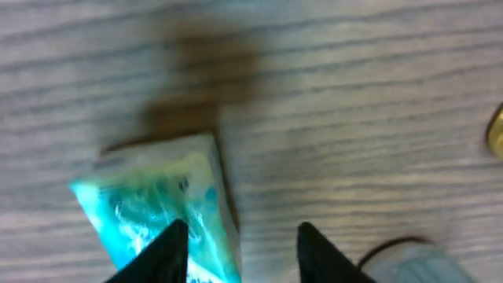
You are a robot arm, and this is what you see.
Operator: How far is the teal packet from the end of the gripper fingers (centimetres)? Round it.
Robot: 4 cm.
